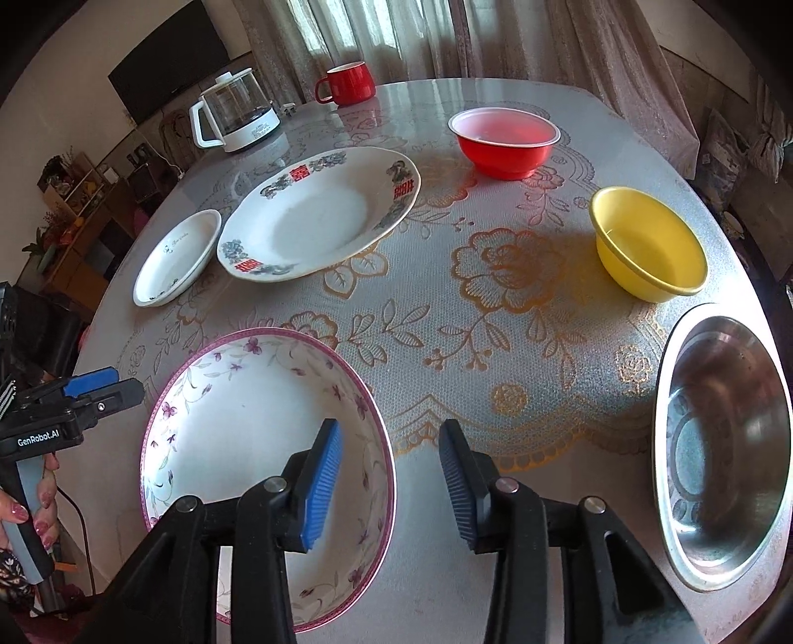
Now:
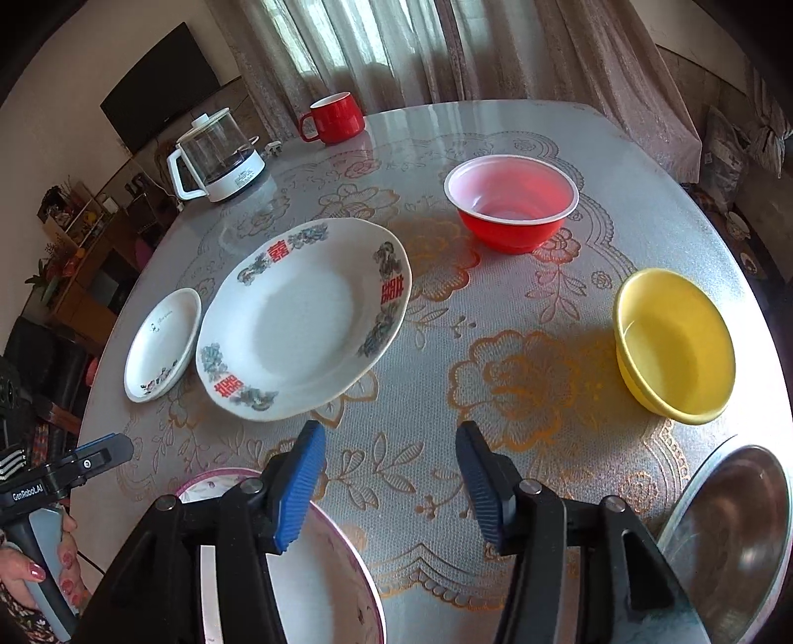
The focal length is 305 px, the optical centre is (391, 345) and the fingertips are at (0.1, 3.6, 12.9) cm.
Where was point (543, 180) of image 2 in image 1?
[532, 126]
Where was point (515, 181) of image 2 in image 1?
[508, 125]
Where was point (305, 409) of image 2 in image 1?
[324, 266]
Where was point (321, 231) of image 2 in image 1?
[340, 157]
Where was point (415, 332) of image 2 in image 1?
[422, 227]
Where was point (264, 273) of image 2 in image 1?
[286, 190]
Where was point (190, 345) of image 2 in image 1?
[207, 252]
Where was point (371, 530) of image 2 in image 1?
[379, 385]
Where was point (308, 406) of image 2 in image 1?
[327, 265]
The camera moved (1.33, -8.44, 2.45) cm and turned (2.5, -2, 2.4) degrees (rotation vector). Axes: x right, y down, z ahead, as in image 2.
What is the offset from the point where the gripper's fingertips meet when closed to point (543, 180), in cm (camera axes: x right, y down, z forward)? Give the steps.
In image 1: (532, 126)
Lens distortion: too large to triangulate
Estimated depth ~ 22.5 cm
Right of the camera ~ 14.0 cm
Down from the camera ~ -15.2 cm
From the fingertips = (right, down, depth) - fingertips = (14.0, -15.2, 22.5) - (0.1, 3.6, 12.9) = (13.9, -18.8, 9.6) cm
Would closing now pinch that exact spot? no
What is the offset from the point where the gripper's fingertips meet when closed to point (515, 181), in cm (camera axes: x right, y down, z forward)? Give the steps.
In image 1: (508, 125)
Lens distortion: too large to triangulate
Estimated depth ~ 25.0 cm
Right of the camera ~ 12.2 cm
Down from the camera ~ -16.2 cm
From the fingertips = (right, down, depth) - fingertips = (12.2, -16.2, 25.0) - (0.1, 3.6, 12.9) = (12.1, -19.8, 12.1) cm
Would closing now pinch that exact spot? no
